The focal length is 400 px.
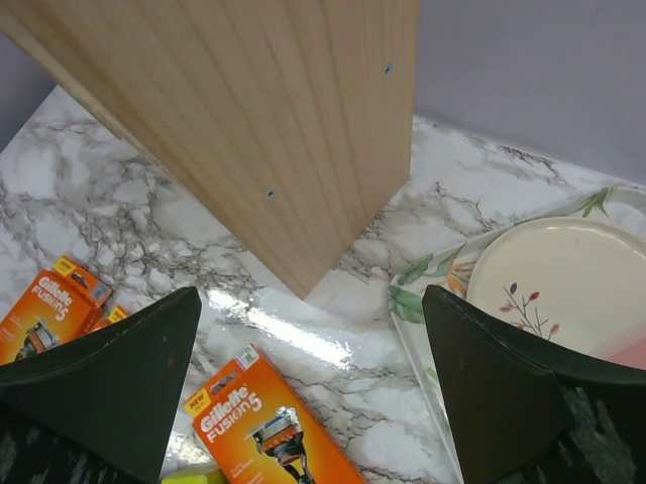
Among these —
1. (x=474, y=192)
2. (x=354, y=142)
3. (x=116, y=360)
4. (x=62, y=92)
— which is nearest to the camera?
(x=116, y=360)

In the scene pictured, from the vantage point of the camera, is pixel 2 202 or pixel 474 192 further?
pixel 2 202

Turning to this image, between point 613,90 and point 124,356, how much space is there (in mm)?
445

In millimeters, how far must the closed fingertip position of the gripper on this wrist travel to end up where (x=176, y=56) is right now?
104

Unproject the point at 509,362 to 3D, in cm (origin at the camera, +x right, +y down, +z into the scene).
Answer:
(3.8, 2.4, 8.0)

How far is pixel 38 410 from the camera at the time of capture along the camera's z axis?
67 millimetres

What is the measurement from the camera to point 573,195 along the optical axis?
449 mm

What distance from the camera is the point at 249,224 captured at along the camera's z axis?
0.869ft

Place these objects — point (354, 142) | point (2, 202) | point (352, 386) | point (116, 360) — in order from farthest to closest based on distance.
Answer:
1. point (2, 202)
2. point (352, 386)
3. point (354, 142)
4. point (116, 360)

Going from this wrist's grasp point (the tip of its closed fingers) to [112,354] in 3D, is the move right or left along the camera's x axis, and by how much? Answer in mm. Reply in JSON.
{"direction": "left", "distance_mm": 43}

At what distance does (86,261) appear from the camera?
525mm

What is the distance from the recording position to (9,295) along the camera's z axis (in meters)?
0.527

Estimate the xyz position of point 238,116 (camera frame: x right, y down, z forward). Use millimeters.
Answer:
(-43, -63, 194)

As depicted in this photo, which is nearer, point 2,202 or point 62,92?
point 2,202

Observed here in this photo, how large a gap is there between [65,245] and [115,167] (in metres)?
0.129

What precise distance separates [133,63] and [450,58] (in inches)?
14.70

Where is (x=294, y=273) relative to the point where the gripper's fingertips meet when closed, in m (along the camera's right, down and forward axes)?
(-0.024, 0.009, 0.236)

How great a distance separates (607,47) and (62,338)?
63.1 cm

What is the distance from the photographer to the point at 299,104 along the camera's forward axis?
0.227 m

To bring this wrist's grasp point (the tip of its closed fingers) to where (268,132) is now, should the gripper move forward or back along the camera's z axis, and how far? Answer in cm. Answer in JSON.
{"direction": "forward", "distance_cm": 7.2}

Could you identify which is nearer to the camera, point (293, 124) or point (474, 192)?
point (293, 124)

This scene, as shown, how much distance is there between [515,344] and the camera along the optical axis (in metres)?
0.089

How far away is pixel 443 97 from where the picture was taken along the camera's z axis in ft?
1.566

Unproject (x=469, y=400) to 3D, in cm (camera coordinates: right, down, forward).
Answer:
(3.8, 4.1, 10.4)

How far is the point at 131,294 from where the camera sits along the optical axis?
496 mm

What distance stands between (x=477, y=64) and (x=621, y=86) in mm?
130

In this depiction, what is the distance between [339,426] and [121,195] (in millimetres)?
423
